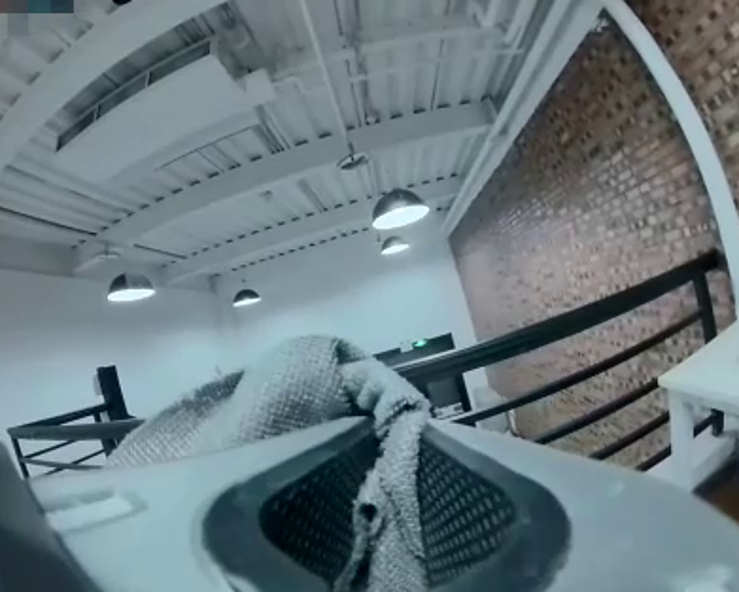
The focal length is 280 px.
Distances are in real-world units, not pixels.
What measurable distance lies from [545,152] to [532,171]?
0.962 ft

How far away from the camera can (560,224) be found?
81.73 inches

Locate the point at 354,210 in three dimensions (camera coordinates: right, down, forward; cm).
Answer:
(-26.5, -142.3, 463.5)

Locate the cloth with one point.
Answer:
(280, 400)

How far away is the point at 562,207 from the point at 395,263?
3753 millimetres

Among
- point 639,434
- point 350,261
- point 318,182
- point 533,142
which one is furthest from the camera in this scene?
point 350,261

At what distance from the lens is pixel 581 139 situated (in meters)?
1.478

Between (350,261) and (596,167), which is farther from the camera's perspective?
(350,261)

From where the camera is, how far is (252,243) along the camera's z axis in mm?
4701

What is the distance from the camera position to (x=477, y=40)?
165.2 centimetres

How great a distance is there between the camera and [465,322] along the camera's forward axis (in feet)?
17.980

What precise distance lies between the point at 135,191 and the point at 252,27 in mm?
2239

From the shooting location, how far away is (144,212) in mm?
2834

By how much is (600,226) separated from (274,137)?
2872 mm

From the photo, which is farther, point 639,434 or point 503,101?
point 503,101

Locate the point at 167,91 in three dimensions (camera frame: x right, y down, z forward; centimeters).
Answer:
(-120.2, -115.0, 123.9)

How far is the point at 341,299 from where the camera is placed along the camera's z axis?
566.1cm

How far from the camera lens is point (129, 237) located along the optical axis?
2.855 m
